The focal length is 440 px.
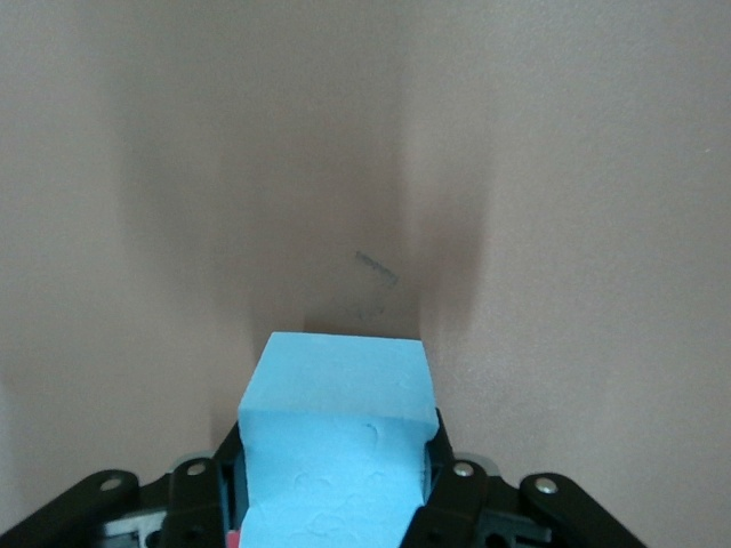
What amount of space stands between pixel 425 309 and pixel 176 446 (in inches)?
5.30

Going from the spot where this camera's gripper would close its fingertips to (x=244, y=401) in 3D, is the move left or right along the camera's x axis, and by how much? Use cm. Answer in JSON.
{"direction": "left", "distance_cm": 2.5}

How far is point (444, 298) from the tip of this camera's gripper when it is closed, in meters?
0.07

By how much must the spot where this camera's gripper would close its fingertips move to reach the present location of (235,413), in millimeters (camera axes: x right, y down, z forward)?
(-50, -1, 36)

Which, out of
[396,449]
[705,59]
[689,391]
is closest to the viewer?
[396,449]

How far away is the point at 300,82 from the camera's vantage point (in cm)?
16.6

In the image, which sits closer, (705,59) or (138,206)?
(705,59)

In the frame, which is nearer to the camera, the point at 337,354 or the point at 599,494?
the point at 337,354

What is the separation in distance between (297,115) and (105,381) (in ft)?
0.49

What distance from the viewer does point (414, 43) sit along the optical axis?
0.16m

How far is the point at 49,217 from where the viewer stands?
0.19 metres

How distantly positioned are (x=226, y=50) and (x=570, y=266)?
15.5cm

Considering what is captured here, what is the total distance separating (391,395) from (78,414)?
0.17 metres

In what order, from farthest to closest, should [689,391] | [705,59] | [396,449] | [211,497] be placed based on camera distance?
1. [689,391]
2. [705,59]
3. [396,449]
4. [211,497]

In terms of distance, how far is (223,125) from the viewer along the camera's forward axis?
173mm

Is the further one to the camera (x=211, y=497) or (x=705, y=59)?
(x=705, y=59)

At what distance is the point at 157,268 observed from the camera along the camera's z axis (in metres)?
0.19

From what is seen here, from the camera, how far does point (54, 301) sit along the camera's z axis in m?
0.20

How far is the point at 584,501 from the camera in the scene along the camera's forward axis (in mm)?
101

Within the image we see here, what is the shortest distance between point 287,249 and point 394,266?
44 mm

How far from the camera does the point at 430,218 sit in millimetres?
172

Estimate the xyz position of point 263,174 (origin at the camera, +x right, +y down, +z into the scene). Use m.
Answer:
(-0.042, -0.042, 0.175)

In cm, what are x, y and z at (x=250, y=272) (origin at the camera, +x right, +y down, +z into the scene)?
(-4.9, -0.3, 18.4)

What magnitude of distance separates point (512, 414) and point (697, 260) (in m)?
0.09

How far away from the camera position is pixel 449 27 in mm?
156

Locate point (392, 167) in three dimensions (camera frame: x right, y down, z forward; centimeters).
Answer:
(0.9, -4.3, 16.9)

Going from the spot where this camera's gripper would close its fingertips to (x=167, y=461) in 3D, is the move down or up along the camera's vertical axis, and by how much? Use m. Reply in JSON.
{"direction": "down", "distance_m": 0.025}
